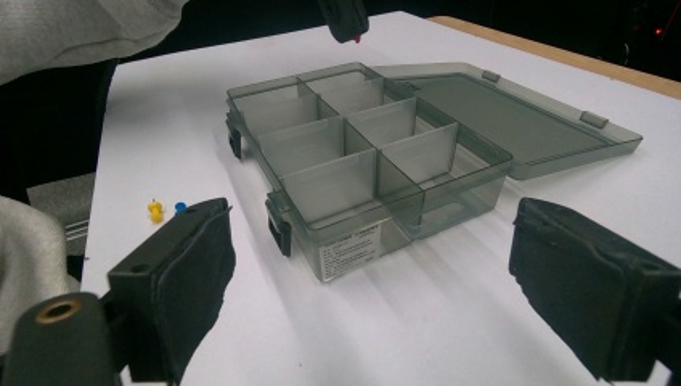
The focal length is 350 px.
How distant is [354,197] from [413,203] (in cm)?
5.7

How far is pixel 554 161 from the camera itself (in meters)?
0.235

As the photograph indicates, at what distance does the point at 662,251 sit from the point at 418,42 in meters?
0.391

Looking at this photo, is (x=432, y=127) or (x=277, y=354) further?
(x=432, y=127)

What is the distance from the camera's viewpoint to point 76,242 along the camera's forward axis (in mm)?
1166

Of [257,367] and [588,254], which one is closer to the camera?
[588,254]

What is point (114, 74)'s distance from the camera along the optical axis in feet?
1.520

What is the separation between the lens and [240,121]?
0.864 feet

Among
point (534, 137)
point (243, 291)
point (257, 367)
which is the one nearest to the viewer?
point (257, 367)

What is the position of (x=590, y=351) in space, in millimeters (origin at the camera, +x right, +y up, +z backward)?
(49, -31, -67)

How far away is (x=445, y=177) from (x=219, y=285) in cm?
20.3

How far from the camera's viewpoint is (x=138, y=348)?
0.062 meters

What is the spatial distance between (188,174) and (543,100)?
324 mm

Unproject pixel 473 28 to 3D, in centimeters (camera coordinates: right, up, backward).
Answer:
(22.7, 28.1, -58.7)

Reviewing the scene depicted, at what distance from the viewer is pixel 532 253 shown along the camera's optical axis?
0.082m

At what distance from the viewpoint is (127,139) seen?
32.8 cm

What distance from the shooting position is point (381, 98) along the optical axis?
310mm
